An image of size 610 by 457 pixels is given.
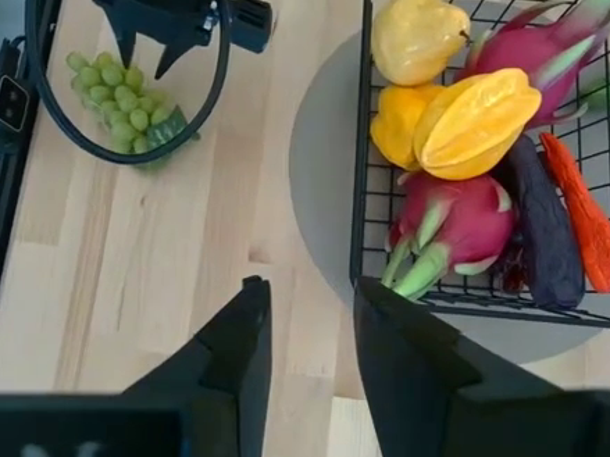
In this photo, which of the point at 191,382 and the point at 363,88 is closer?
the point at 191,382

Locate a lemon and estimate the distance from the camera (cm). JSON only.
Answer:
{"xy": [421, 38], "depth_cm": 38.4}

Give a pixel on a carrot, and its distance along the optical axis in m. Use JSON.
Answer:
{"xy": [585, 214], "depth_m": 0.377}

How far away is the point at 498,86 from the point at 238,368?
0.354 metres

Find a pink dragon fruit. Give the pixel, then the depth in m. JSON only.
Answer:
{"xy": [456, 220], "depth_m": 0.364}

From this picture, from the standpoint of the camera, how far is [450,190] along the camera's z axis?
0.374 m

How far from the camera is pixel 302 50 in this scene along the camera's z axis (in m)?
0.477

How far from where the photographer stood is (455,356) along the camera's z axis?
70 millimetres

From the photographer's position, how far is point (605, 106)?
1.604ft

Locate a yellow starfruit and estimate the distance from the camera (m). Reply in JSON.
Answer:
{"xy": [480, 121], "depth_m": 0.357}

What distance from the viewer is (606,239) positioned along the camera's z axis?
0.364 meters

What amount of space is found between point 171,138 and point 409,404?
0.373 m

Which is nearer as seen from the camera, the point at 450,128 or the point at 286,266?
the point at 450,128

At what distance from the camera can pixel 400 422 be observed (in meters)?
0.078

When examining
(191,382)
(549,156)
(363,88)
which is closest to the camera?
(191,382)

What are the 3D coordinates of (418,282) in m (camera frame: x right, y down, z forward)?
(0.078, 0.037, 0.322)

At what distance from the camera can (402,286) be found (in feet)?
1.030

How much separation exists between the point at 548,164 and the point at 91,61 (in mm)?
451

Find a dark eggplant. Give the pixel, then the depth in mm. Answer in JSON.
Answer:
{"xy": [543, 214], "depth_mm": 376}

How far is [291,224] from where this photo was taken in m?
0.445

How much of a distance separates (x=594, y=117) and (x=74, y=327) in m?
0.561

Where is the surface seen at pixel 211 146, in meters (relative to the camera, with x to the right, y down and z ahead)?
(-0.095, -0.083, 0.448)
